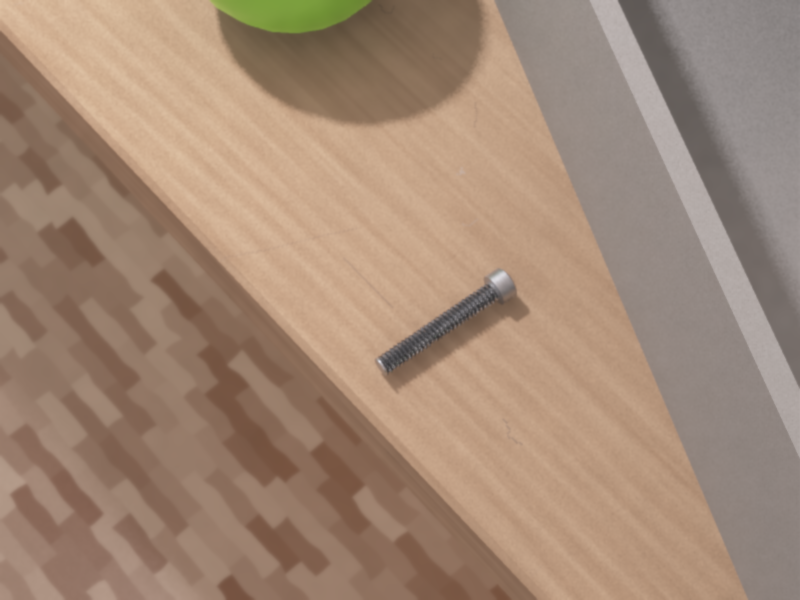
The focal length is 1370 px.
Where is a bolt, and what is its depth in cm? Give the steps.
Position in the image: (449, 320)
Edge pixels: (378, 367), (511, 278)
Size in pixels = √((511 - 378)² + (367 - 278)²) = 160 px
True size ≈ 4.4 cm
Depth = focal length × true size / size in pixels = 1370 × 4.4 / 160 = 37.7 cm
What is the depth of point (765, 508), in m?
0.316
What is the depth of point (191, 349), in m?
1.135
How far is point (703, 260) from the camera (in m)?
0.308
